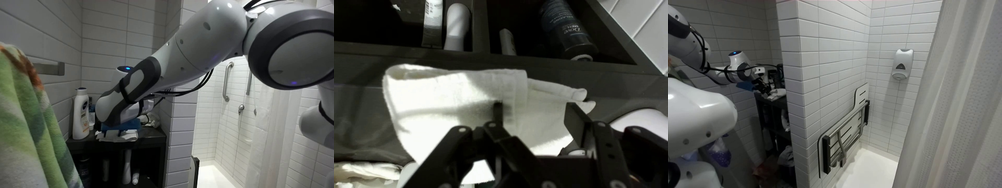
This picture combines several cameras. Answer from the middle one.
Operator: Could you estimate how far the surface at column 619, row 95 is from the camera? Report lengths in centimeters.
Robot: 19.4
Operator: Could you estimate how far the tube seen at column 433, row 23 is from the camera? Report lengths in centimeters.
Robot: 40.1
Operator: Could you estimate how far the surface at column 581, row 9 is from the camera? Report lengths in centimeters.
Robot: 36.0
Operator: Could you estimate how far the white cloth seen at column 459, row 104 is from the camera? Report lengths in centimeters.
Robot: 14.8
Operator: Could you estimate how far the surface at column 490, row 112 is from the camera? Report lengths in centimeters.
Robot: 15.5
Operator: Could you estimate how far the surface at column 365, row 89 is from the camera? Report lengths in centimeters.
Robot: 15.7
